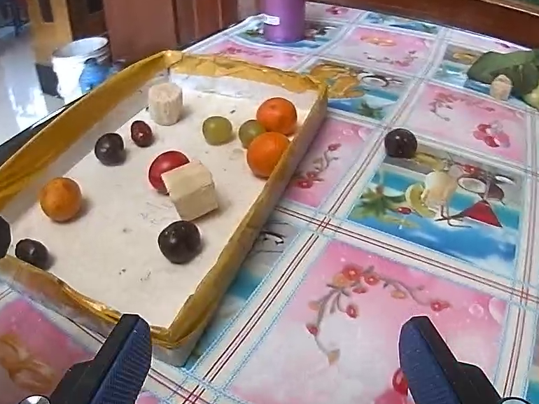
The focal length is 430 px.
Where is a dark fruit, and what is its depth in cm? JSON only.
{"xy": [178, 241], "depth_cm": 25.2}
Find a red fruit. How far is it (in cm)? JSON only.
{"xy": [166, 162], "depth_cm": 30.4}
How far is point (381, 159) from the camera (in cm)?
34.9
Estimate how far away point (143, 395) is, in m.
0.19
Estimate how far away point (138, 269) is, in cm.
25.7
